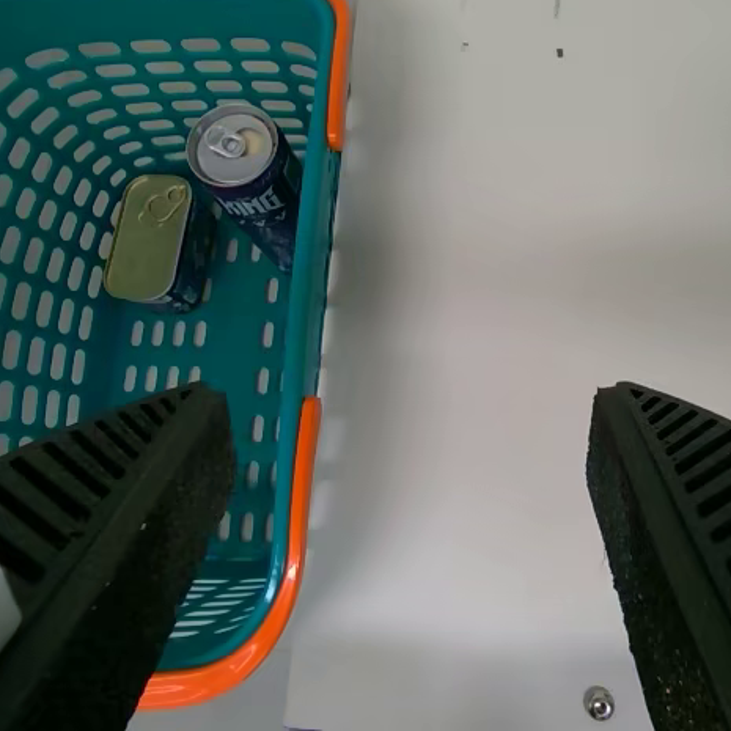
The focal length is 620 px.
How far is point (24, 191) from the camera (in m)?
0.413
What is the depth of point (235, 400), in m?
0.476
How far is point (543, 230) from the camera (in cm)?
34.6
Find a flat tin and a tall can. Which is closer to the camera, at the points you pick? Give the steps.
Flat tin: pixel (150, 241), depth ≈ 45.7 cm
Tall can: pixel (241, 148), depth ≈ 35.3 cm
Comparison: 35.3 < 45.7
Closer: tall can
